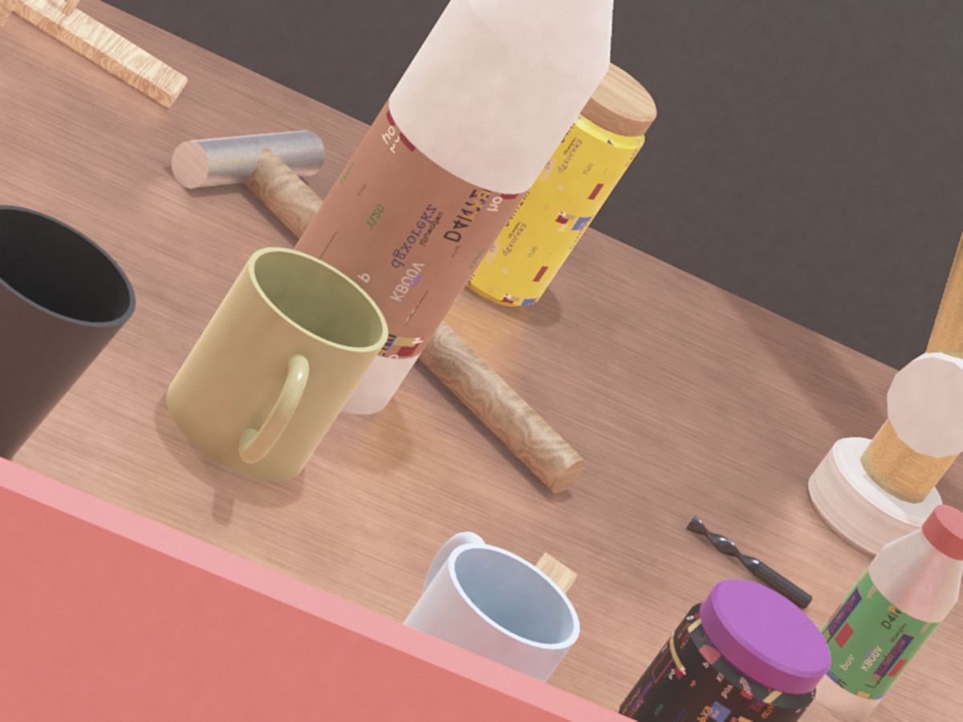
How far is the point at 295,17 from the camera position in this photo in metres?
2.62

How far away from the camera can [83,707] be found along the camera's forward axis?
5.321ft

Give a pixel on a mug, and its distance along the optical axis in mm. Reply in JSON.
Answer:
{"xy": [276, 364], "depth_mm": 1930}

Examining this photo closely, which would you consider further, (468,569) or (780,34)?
(780,34)

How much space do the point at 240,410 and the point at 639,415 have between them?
37.7 cm

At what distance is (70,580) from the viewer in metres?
1.59

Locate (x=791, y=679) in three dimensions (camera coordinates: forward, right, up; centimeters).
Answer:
(186.1, 15.0, -15.4)

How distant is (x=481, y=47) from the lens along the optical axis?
6.453ft

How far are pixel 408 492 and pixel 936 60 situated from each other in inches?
31.13

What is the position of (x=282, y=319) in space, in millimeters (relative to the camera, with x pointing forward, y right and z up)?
(1921, -99, 21)

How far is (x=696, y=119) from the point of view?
2696mm

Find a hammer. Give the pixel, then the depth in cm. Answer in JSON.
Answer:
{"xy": [444, 351], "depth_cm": 214.2}

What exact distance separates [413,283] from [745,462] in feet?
1.09

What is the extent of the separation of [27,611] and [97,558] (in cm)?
3.9

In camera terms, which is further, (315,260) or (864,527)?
(864,527)

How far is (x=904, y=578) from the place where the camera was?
2.06 m

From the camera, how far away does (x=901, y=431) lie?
224.1cm

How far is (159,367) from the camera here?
2003mm

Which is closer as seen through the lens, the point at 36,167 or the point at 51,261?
the point at 51,261
